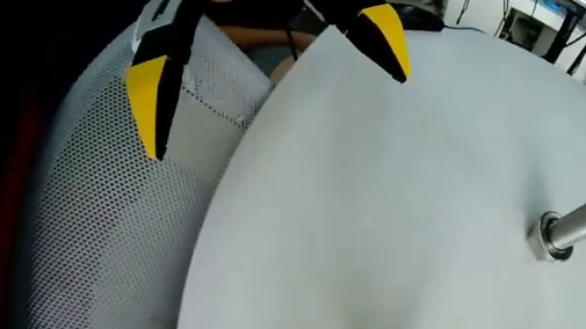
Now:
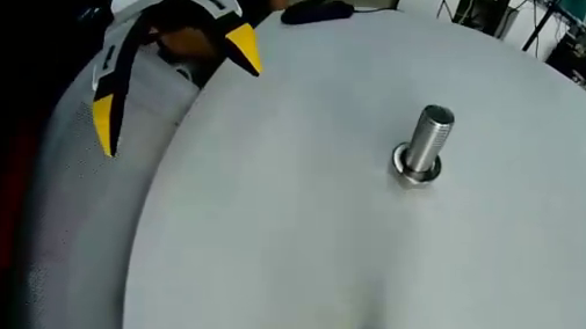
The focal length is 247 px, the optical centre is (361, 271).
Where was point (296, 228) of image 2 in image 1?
[437, 300]
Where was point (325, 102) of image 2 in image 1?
[450, 136]
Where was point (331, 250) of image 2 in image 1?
out of view
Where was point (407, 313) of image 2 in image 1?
out of view
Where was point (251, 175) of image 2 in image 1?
[373, 219]
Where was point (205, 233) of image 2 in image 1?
[309, 289]
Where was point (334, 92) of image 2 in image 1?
[456, 124]
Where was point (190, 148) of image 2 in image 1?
[272, 161]
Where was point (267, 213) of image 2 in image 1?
[400, 276]
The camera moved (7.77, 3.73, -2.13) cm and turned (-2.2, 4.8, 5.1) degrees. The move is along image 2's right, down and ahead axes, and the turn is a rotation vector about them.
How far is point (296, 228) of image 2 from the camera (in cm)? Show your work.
Match in image 1: (437, 300)
Lens distortion: small
Corrected for the turn = (437, 300) rotated by (2.2, -4.8, -5.1) degrees = (416, 284)
Shift in x = 416 − 296 = 120 px
Pixels from centre = 416 − 361 = 55 px
Depth = (focal length × move right − pixels from centre × move ahead) / shift = (247 × 7.77 − 55 × (-2.13)) / 120 = (1919.19 − (-117.15)) / 120 = 2036.34 / 120 = 17.0 cm
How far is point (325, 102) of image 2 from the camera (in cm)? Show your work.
Match in image 1: (450, 136)
Lens distortion: too large to triangulate
Depth by eye ≈ 18.3 cm
